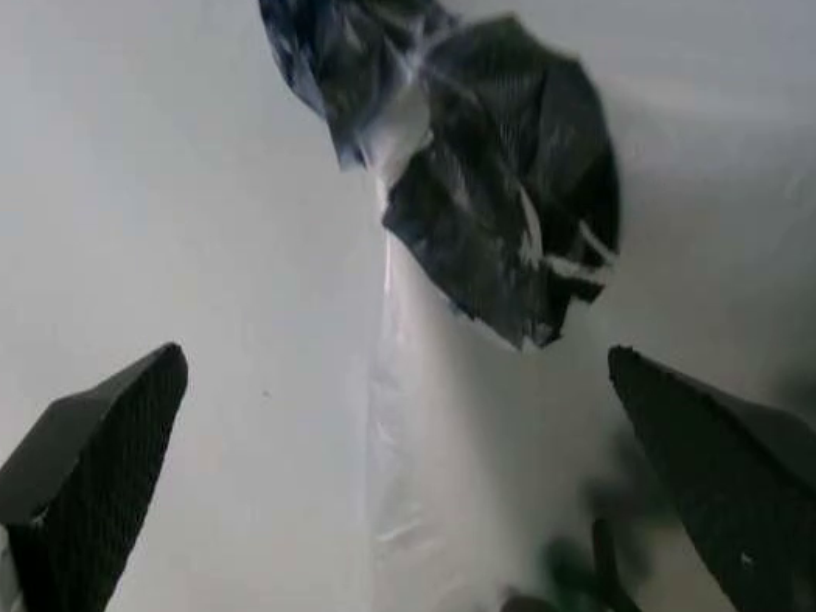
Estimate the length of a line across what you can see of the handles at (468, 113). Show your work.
Actual size ≈ 6.1 cm
Opposite edges: (376, 179), (557, 51)
Apparent size = sqrt((557 - 376)^2 + (179 - 51)^2) = 222 px
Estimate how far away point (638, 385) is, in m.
0.110
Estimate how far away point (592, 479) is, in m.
0.154
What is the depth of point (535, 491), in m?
0.161
